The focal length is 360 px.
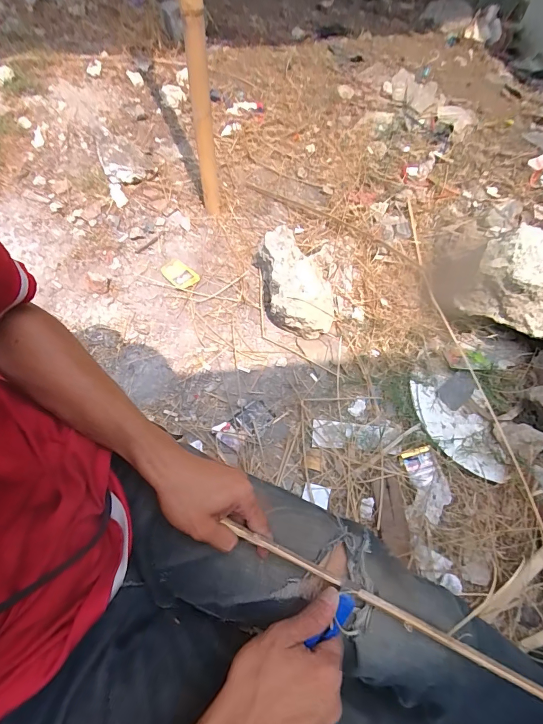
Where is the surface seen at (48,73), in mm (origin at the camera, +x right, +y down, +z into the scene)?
(-769, -996, 1253)

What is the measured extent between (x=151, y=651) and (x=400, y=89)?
5.966 ft

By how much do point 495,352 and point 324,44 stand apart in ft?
4.71

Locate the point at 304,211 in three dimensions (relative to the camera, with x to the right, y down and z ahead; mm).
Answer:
(101, -458, 1106)

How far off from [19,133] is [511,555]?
1714 millimetres

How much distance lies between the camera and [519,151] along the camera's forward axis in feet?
4.14

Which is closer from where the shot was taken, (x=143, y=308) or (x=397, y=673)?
(x=397, y=673)

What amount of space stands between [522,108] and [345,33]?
2.738ft

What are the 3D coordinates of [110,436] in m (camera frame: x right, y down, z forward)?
(-0.161, 0.075, 0.363)

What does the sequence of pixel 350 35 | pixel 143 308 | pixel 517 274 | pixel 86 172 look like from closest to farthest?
pixel 517 274
pixel 143 308
pixel 86 172
pixel 350 35

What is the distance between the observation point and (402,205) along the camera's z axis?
111.7 centimetres

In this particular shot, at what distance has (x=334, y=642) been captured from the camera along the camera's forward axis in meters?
0.33

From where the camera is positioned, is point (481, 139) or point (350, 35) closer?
point (481, 139)

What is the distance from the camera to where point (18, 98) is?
3.888ft

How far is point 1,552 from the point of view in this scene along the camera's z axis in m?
0.30

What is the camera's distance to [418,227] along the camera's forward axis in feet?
3.56

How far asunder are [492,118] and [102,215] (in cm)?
139.2

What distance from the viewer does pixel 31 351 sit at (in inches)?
14.37

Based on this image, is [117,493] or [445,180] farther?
[445,180]

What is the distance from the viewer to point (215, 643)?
406 mm

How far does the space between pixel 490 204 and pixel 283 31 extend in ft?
3.73

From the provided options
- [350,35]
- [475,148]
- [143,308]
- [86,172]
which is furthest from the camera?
[350,35]

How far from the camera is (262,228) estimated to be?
3.484ft
